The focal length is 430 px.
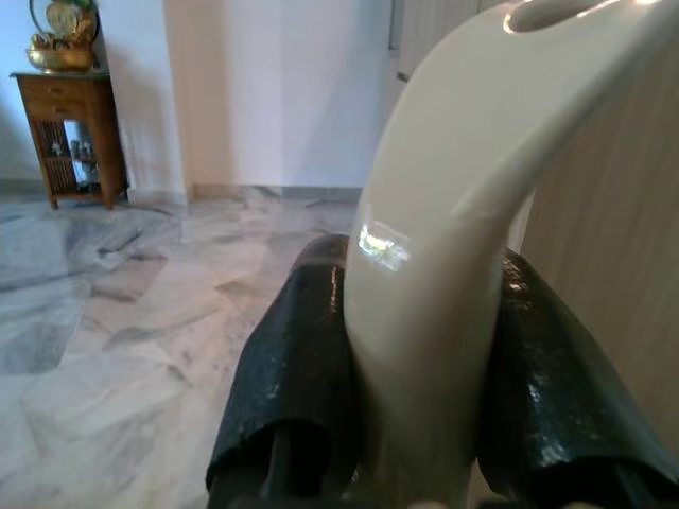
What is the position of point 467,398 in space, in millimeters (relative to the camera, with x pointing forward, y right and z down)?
(60, 18, 21)

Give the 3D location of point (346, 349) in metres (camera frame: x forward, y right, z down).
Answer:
(0.060, 0.001, 0.014)

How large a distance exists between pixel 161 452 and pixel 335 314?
1.089 metres

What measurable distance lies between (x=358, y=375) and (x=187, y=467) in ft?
3.437

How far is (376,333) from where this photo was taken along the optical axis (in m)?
0.057

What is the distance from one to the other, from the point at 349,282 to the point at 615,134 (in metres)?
0.597

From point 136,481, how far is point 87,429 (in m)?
0.213

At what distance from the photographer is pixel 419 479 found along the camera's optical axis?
0.212ft

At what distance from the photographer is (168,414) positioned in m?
1.069

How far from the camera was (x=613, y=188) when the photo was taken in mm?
562

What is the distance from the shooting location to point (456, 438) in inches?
2.46

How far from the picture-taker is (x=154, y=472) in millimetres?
927

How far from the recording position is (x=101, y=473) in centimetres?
92.0

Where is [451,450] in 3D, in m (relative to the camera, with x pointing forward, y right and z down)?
(0.063, 0.017, 0.030)

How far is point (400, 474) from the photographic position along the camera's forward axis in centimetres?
6.4

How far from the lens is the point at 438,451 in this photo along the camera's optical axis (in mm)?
63
